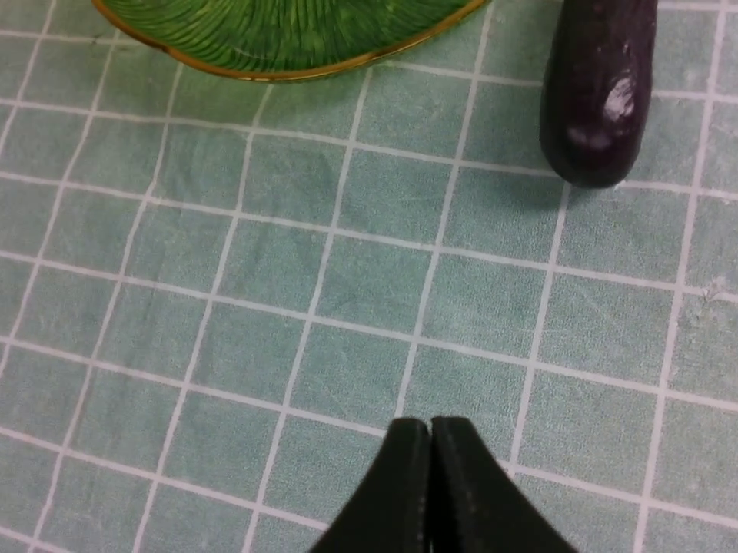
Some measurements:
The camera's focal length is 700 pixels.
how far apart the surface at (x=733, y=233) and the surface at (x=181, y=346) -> 9.1 inches
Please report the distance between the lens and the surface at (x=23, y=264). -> 13.7 inches
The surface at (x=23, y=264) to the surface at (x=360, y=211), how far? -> 6.7 inches
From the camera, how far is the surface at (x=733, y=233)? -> 10.3 inches
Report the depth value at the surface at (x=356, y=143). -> 12.3 inches
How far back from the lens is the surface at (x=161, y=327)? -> 12.5 inches
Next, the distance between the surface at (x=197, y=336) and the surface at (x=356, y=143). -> 4.4 inches
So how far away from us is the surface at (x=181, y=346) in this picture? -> 12.3 inches
